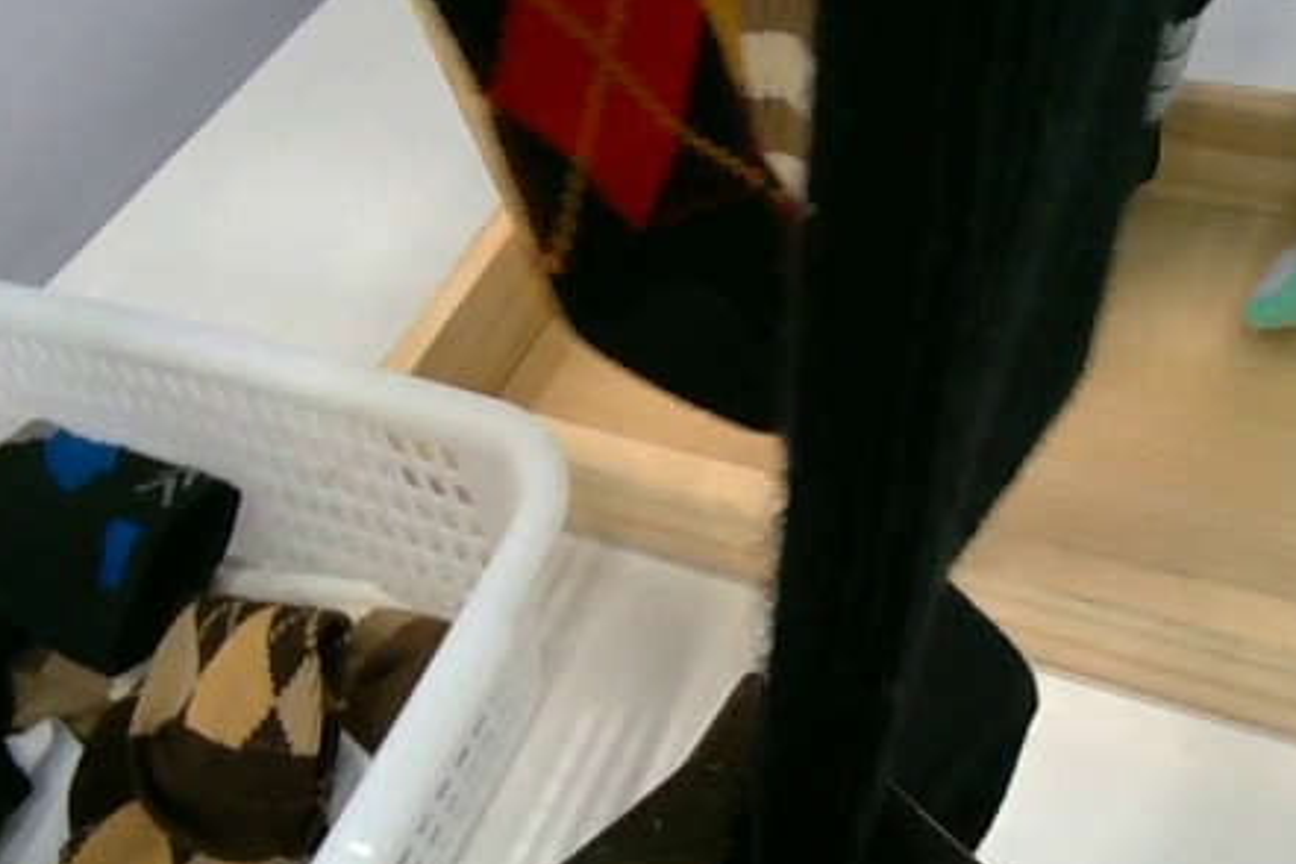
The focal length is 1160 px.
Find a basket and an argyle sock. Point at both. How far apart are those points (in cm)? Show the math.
Basket: pixel (421, 489), depth ≈ 35.7 cm
Argyle sock: pixel (83, 539), depth ≈ 38.4 cm
Difference in the image plane ≈ 12.5 cm
Depth difference = 38.4 - 35.7 = 2.7 cm
Distance = √(difference in the image plane² + depth difference²) = √(12.5² + 2.7²) = 12.8 cm
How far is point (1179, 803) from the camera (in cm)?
34.0
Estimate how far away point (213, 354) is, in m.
0.36
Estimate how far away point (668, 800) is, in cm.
10.1
